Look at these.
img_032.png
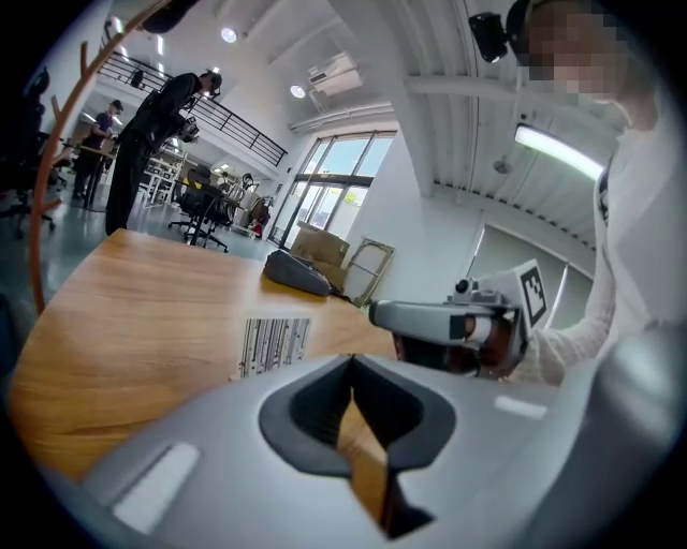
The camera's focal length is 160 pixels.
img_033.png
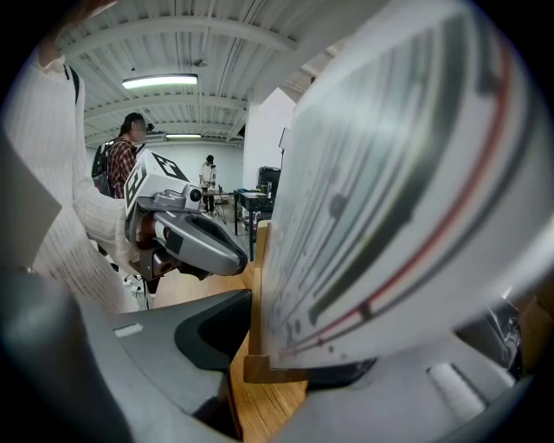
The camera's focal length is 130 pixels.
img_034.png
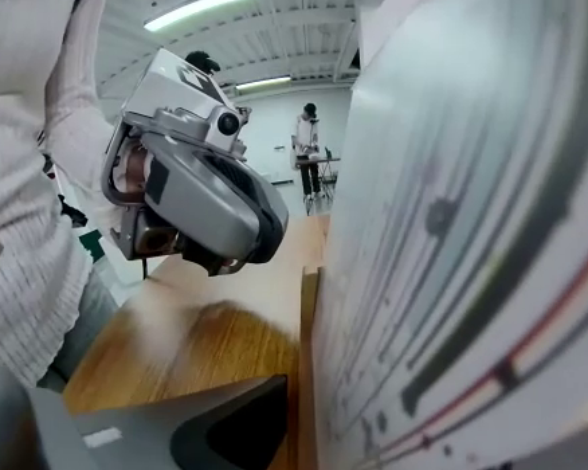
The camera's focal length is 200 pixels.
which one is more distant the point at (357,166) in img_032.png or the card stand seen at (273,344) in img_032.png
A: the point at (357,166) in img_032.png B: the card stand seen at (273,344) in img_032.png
A
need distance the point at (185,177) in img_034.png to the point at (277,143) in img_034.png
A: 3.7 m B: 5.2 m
B
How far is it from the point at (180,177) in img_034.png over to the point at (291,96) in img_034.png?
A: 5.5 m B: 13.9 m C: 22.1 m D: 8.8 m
A
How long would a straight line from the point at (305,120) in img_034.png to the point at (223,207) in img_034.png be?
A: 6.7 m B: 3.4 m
B
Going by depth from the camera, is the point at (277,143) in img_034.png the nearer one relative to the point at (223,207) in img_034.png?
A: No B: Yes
A
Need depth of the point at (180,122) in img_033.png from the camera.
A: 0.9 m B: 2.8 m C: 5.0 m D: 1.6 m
B
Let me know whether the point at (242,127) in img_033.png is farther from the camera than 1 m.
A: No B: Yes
B
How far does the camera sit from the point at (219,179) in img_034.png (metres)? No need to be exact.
0.1 m
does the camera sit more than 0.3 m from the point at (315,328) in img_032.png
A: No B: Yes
B
